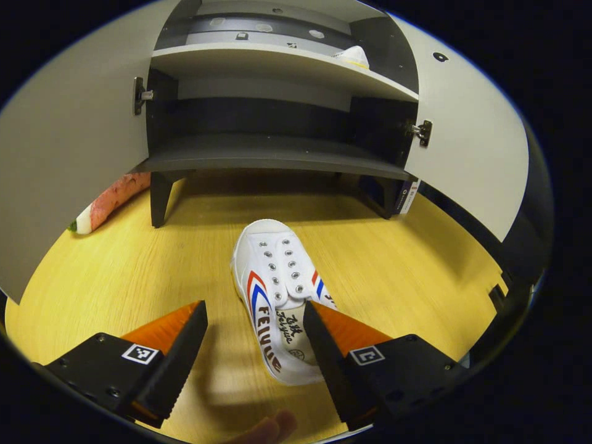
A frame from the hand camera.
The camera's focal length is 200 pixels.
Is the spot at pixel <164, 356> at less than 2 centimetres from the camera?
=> No
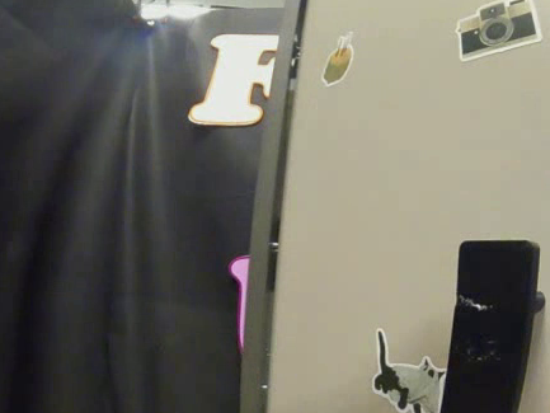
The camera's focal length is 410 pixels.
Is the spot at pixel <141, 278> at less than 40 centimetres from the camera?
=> No
